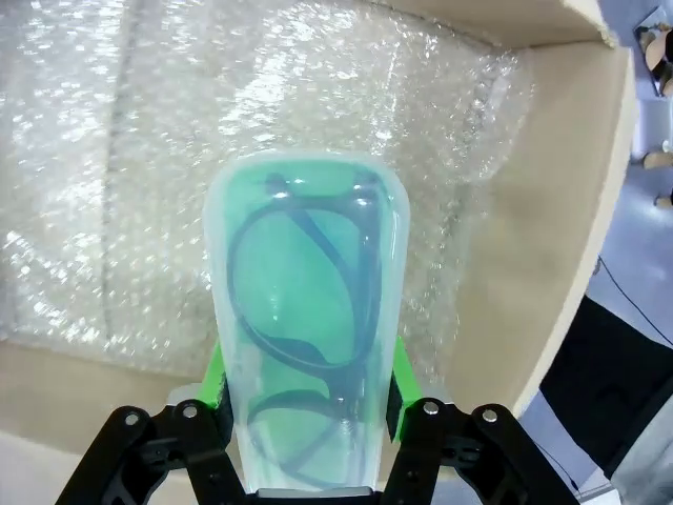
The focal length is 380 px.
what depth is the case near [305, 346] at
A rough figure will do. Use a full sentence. The scene depth at the case near [305, 346] is 4 inches.
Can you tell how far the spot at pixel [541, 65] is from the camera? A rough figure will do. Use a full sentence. The z-distance from the camera to the spot at pixel [541, 65] is 7 inches.
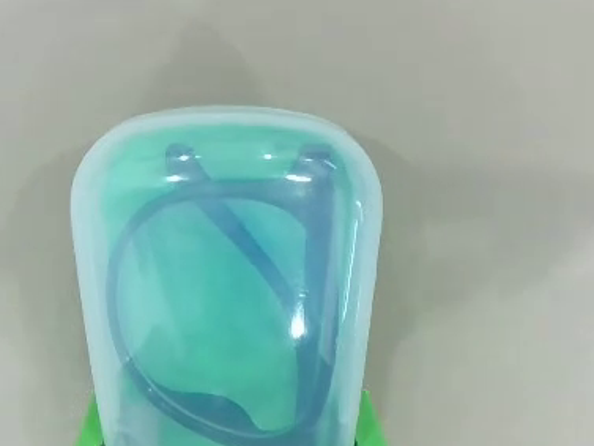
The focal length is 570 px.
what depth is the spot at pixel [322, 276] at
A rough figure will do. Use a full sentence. The scene depth at the spot at pixel [322, 276] is 4 inches.
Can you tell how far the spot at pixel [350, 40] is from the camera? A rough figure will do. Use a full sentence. The z-distance from the camera to the spot at pixel [350, 40] is 6 inches.
